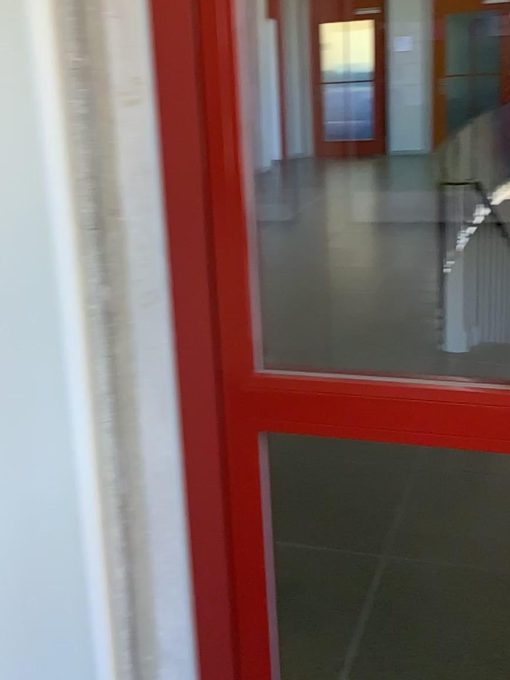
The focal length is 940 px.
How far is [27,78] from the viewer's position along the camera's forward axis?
4.19ft

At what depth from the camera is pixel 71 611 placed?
1.49m

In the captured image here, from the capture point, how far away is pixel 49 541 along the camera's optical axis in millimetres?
1417

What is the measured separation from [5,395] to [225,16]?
61 cm

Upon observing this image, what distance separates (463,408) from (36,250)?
0.66 metres

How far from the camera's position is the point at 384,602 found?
282 cm

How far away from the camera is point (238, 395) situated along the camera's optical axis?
1.48m

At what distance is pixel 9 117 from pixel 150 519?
0.67 meters

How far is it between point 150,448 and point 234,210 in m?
0.39

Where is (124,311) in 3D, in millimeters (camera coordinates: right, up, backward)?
(-198, 43, -1421)

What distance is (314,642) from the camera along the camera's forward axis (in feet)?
8.65

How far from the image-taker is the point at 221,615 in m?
1.64

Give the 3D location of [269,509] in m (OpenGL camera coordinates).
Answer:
(0.02, -0.29, -1.62)

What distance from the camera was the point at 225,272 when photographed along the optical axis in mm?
1441

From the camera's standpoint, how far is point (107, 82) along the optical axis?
1.34 meters

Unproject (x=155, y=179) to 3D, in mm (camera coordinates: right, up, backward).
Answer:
(-148, 239, -1384)
